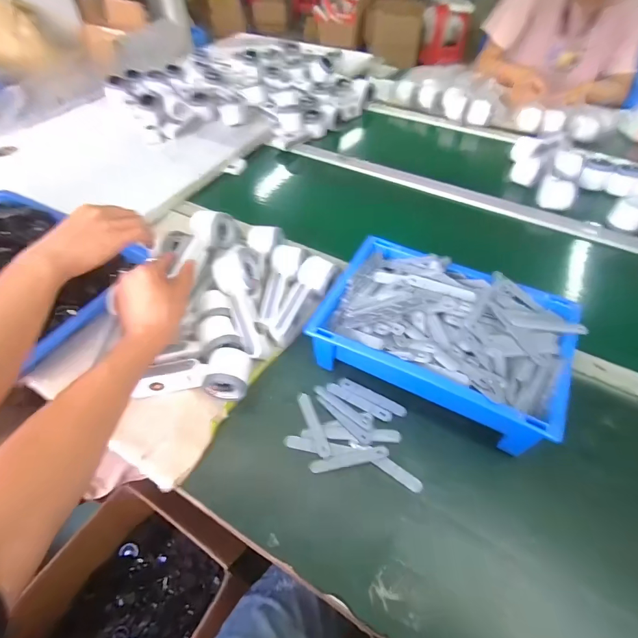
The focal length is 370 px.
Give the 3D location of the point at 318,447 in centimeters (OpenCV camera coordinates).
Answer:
(-0.1, 15.9, 45.2)

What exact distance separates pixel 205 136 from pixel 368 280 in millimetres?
704

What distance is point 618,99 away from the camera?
1.163m

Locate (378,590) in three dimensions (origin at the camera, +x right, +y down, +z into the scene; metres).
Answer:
(0.060, 0.275, 0.373)

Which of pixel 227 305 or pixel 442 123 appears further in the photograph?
pixel 442 123

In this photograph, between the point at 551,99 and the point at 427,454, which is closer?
the point at 427,454

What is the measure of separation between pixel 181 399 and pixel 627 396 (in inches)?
23.73

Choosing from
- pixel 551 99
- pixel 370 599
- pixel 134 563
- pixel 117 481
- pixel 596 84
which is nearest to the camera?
pixel 370 599

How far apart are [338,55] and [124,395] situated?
123.4cm

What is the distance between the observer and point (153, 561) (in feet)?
2.876

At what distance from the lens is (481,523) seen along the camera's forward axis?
411 mm

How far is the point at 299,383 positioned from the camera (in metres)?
0.516

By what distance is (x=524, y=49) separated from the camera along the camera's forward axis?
1198 mm

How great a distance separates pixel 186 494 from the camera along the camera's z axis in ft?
1.421

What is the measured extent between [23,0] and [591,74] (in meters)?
2.541

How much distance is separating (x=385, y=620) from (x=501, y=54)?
1.482 metres

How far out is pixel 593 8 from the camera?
1064 millimetres

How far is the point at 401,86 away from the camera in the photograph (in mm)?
1078

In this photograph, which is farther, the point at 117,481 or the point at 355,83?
the point at 355,83

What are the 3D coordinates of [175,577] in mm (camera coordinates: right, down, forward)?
(-337, 605, 860)

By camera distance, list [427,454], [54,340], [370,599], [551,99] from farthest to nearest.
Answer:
[551,99] > [54,340] > [427,454] > [370,599]

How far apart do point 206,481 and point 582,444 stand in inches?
18.65

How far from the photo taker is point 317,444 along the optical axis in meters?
0.457
